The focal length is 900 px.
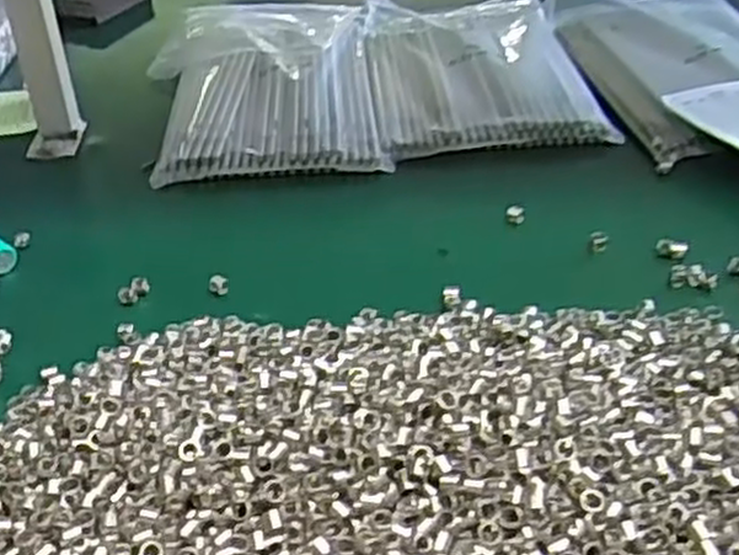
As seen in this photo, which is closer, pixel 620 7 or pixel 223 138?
pixel 223 138

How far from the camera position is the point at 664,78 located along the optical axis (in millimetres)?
767

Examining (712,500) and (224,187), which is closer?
(712,500)

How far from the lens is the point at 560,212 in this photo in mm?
654

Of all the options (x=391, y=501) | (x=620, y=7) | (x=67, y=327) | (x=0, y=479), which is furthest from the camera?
(x=620, y=7)

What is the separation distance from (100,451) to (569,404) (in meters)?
0.231

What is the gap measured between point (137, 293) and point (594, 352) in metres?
0.286

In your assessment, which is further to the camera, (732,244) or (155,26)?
(155,26)

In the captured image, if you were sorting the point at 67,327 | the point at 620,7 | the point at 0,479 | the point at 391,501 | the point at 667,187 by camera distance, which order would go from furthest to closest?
the point at 620,7 > the point at 667,187 > the point at 67,327 > the point at 0,479 > the point at 391,501

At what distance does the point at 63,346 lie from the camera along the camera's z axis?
0.544 metres

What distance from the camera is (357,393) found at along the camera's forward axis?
444 millimetres

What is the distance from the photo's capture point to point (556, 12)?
940 millimetres

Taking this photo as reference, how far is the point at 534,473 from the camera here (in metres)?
0.405

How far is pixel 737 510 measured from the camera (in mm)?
393

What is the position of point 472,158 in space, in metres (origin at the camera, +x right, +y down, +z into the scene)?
(0.082, -0.095, 0.728)

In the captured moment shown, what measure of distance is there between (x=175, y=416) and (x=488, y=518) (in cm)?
16.5

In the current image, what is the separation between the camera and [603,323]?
1.721 ft

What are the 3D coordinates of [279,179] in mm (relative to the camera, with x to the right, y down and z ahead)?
(-71, -78, 714)

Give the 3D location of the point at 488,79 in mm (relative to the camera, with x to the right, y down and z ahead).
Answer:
(104, -173, 798)

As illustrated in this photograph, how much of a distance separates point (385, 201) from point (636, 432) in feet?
0.974

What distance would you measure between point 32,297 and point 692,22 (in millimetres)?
659

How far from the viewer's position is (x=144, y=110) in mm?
828

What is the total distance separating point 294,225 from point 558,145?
23.1 centimetres
